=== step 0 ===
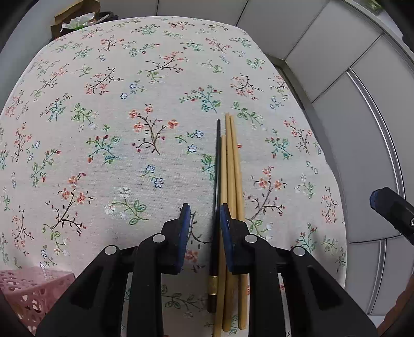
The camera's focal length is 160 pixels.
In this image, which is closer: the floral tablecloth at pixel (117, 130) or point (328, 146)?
the floral tablecloth at pixel (117, 130)

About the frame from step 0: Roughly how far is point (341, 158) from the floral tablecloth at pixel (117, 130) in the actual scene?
approx. 81.6 centimetres

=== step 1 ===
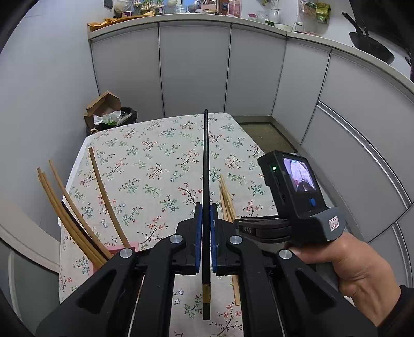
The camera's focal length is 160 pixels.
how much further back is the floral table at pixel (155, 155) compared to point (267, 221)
approx. 27.3 centimetres

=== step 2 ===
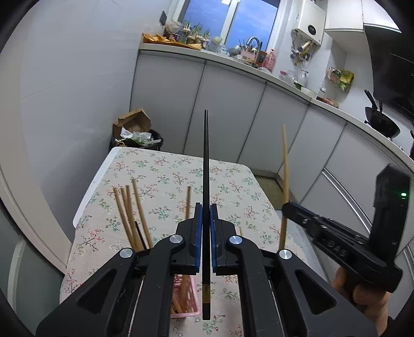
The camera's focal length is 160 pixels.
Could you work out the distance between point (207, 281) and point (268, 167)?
approx. 126.6 centimetres

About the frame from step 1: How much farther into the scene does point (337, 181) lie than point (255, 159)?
approx. 20.0 centimetres

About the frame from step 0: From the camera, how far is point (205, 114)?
approx. 17.2 centimetres

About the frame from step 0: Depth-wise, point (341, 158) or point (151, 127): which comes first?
point (151, 127)

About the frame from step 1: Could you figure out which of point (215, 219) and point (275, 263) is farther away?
point (215, 219)

